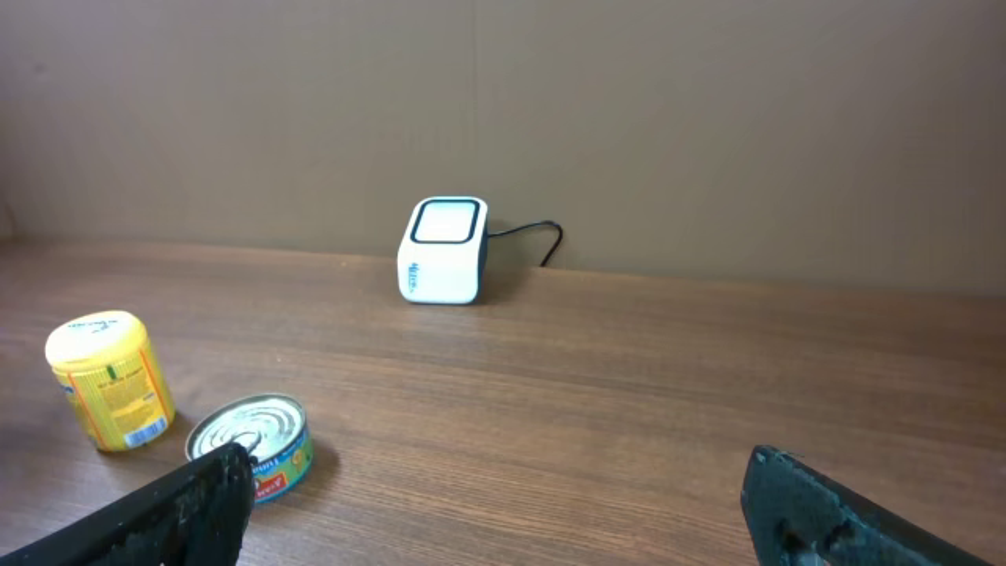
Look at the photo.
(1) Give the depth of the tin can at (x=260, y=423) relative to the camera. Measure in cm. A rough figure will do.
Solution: about 34 centimeters
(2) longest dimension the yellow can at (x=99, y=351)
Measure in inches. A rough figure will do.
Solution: about 4 inches
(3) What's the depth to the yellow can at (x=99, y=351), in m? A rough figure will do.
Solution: about 0.34 meters
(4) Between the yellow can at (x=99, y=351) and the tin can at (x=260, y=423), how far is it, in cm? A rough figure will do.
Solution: about 12 centimeters
